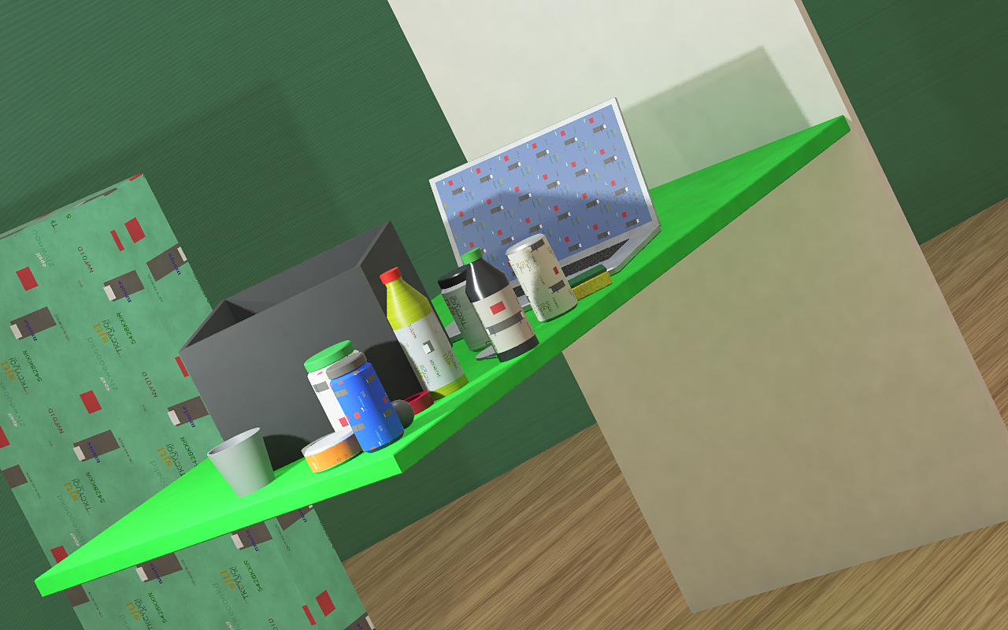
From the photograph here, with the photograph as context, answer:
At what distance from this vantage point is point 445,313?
6.339 m

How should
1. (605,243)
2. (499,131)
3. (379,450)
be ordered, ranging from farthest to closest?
(499,131) → (605,243) → (379,450)

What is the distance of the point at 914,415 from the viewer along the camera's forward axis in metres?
6.495

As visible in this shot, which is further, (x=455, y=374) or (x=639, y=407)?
(x=639, y=407)

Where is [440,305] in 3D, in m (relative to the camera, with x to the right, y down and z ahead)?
(-0.108, -0.015, 6.450)

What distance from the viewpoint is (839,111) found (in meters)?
6.344

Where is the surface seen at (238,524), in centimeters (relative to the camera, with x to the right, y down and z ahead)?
(-38.0, 30.0, 543.4)

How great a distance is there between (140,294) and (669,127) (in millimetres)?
1058

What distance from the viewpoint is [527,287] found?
18.707ft

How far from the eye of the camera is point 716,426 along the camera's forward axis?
6.719 m

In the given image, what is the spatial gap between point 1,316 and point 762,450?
4.848 feet

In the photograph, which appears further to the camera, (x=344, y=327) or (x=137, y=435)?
(x=137, y=435)

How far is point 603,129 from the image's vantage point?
6094mm

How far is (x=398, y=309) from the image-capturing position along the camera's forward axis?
548.2 cm

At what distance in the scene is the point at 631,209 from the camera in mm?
6073

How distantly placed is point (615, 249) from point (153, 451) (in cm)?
137.1

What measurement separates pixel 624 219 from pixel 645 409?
779mm

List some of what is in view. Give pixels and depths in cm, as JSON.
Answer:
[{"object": "cup", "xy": [243, 462], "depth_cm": 548.0}]
